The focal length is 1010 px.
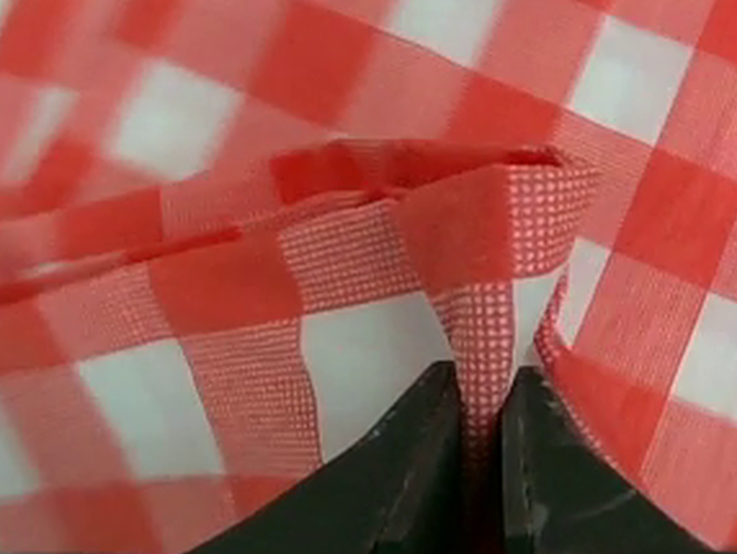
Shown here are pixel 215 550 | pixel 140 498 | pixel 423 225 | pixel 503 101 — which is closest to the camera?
pixel 215 550

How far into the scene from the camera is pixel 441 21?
0.310 m

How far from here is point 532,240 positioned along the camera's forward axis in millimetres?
146

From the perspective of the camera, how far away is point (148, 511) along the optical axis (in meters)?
0.258

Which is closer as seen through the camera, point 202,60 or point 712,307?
point 712,307

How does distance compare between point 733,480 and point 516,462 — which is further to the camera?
point 733,480

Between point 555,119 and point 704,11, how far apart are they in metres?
0.060

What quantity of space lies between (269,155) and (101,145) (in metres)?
0.050

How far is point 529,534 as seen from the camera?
0.085m

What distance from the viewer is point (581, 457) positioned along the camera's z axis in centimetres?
10.3

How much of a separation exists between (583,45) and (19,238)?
0.568 feet

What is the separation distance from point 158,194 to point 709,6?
0.576 feet

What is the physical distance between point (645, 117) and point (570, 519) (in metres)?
0.230

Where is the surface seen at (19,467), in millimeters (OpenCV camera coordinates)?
(-89, 49, 278)

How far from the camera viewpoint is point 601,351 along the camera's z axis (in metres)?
0.279

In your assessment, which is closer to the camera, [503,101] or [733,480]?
[733,480]

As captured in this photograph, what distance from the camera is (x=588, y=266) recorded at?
0.285 m

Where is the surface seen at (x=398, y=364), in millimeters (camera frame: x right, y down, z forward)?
(6, 15, 175)

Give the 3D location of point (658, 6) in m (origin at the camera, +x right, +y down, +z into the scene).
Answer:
(0.090, -0.085, 0.304)

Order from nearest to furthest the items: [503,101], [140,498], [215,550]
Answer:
1. [215,550]
2. [140,498]
3. [503,101]

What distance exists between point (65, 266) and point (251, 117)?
67mm

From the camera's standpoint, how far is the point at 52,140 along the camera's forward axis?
31.3 cm

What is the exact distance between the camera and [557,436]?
0.109m
